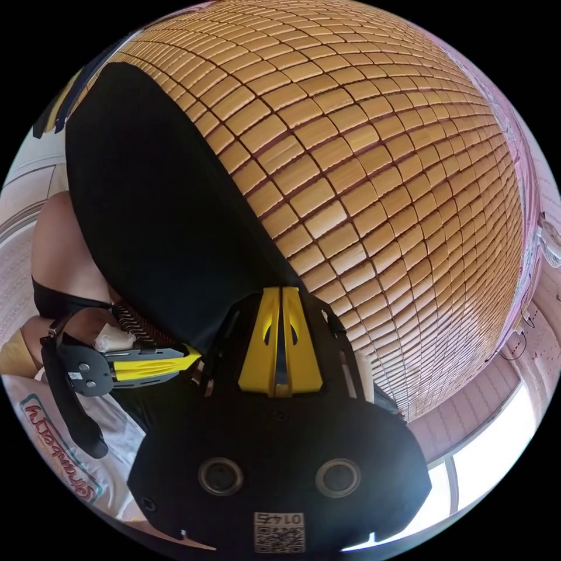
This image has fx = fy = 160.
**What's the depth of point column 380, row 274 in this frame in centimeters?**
Depth: 17.3 cm.

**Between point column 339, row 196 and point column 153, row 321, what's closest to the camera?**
Point column 339, row 196 sits closer.

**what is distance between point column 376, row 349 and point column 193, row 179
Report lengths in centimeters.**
About 32.7 cm.

